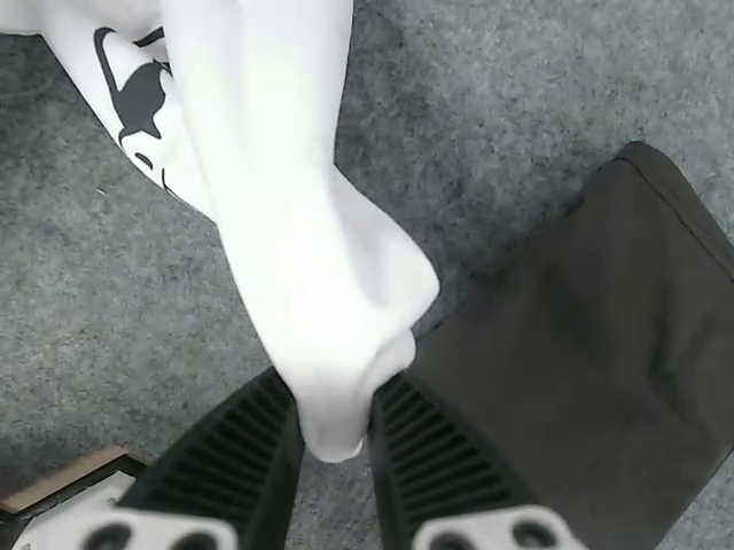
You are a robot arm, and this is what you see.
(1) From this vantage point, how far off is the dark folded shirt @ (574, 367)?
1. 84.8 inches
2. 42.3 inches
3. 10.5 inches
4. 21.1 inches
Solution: 3
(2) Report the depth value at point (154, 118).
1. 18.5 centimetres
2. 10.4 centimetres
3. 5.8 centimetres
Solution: 1
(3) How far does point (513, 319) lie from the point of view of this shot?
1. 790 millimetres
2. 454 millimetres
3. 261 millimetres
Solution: 3
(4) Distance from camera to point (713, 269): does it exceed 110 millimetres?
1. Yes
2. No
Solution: 1
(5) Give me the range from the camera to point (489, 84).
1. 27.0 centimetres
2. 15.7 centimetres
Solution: 1
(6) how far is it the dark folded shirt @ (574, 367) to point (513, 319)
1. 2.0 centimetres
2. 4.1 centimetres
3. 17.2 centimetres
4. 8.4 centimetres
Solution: 2
